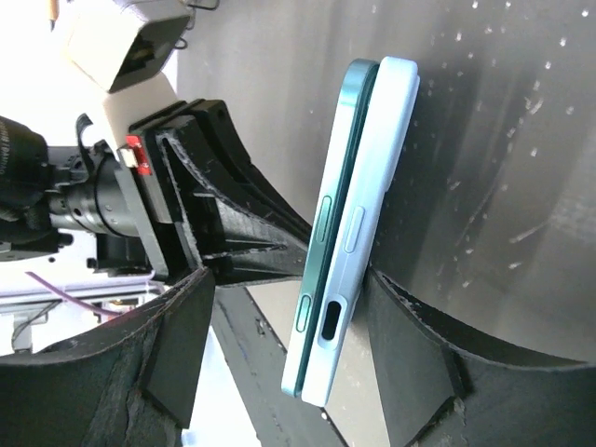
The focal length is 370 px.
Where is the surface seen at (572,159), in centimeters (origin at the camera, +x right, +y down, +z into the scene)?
(8.6, -2.1, 11.3)

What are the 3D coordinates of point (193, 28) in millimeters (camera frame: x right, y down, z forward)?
(-164, -311, 568)

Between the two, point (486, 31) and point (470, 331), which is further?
point (486, 31)

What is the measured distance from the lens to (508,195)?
0.132m

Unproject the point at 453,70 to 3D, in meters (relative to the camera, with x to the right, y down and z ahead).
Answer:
(0.065, -0.065, 0.151)

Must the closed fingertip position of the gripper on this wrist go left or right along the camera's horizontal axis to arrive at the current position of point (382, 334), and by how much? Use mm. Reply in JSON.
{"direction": "right", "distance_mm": 31}

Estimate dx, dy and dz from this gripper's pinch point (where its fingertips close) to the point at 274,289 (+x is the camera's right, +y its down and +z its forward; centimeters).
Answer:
(-1.7, 3.5, 17.5)

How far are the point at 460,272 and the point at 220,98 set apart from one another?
15.14 inches

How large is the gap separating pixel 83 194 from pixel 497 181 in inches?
8.43

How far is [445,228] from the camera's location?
6.20 inches

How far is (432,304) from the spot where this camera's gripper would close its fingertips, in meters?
0.069

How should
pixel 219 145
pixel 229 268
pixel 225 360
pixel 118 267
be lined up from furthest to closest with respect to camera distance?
pixel 118 267 → pixel 225 360 → pixel 229 268 → pixel 219 145

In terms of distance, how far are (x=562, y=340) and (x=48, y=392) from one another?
13.9 cm

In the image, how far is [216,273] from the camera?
0.718 ft

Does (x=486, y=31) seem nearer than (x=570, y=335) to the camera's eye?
No

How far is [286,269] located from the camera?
0.705ft

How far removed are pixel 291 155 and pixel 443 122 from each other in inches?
5.73

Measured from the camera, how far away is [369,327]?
5.50 inches

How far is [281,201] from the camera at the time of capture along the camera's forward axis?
8.40 inches

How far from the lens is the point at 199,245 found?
0.202m

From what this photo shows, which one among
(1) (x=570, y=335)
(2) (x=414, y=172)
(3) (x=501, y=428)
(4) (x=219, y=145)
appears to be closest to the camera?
(3) (x=501, y=428)

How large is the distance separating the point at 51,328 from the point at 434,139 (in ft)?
3.093

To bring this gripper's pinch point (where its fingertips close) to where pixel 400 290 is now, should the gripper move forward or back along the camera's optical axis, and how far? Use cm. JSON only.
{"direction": "back", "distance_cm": 3.1}

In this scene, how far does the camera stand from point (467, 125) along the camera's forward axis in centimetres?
14.5

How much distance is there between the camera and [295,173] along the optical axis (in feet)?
0.921

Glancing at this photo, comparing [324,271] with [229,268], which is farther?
[229,268]

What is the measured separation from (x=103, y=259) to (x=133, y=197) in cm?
33.4
